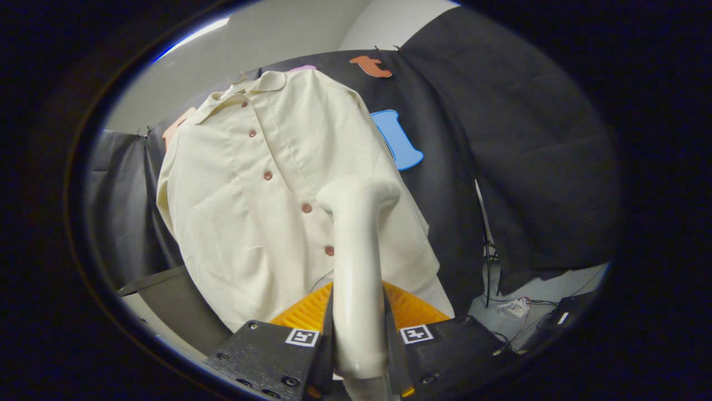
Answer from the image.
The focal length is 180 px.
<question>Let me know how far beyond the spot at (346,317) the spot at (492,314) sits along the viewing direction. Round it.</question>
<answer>approx. 0.61 m</answer>
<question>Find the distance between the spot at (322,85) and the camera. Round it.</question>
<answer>approx. 0.30 m</answer>
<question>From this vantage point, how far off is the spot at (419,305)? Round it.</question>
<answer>approx. 0.10 m</answer>
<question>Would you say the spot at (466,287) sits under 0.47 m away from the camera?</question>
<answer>nope</answer>
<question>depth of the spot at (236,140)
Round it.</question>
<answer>approx. 0.24 m</answer>
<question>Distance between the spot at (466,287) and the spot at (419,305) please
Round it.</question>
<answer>approx. 0.89 m</answer>
